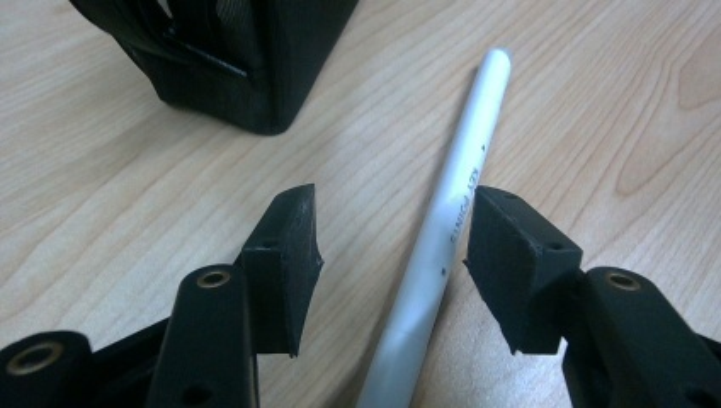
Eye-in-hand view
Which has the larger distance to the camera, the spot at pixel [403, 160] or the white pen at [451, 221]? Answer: The spot at pixel [403, 160], it's more distant.
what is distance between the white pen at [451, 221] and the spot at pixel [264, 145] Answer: I'd say 2.9 inches.
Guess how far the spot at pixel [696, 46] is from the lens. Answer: About 6.8 inches.
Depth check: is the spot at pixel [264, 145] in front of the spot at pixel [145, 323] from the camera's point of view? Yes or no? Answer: no
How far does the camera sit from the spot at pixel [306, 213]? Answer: That's 3.6 inches.
